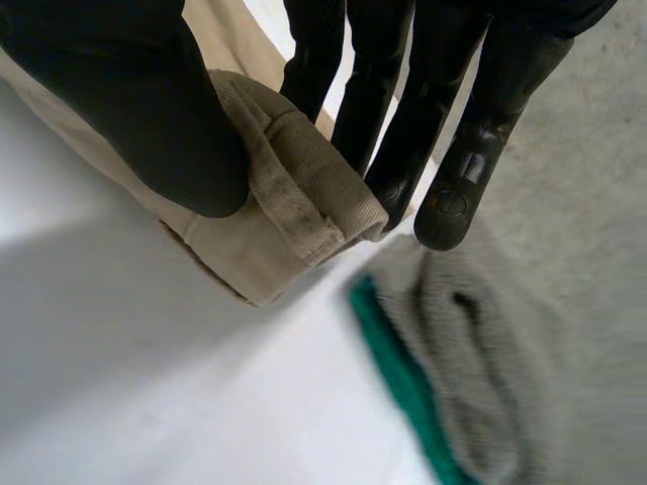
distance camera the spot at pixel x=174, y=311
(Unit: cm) Around 20.6 cm.
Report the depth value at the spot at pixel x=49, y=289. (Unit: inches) Around 6.6 in.
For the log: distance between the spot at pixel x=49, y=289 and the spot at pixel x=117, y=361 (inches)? Around 1.7 in.
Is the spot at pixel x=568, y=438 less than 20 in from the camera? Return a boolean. False
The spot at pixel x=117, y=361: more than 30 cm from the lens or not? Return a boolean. False
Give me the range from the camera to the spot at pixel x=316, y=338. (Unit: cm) Around 27.3 cm.
